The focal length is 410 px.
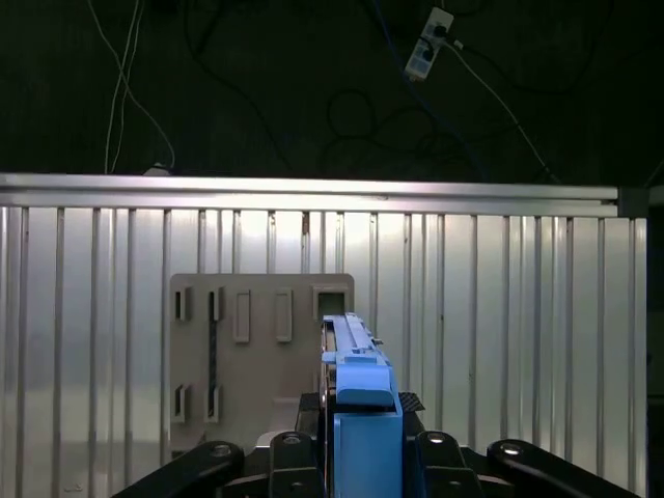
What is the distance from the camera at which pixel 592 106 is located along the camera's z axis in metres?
1.349

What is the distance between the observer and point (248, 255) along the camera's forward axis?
0.473m

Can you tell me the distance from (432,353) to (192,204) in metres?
0.326

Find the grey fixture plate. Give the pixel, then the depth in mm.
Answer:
[260, 354], 462 mm

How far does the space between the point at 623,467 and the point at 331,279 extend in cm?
41.2

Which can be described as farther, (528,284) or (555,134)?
(555,134)

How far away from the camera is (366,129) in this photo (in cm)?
131.0

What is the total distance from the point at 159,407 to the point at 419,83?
1217mm

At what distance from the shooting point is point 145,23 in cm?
128.7

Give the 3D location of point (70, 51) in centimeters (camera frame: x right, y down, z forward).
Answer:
(-81.4, -63.5, 127.7)

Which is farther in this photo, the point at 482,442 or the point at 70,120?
the point at 70,120

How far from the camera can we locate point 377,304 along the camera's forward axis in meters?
0.479

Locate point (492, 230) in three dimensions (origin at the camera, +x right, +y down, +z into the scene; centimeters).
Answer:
(19.2, -2.7, 48.6)

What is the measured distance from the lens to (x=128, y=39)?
128.5cm

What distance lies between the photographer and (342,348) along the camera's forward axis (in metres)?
0.164

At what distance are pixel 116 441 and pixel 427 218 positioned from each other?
0.439 meters

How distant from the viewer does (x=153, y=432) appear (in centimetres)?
46.4

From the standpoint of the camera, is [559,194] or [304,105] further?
[304,105]
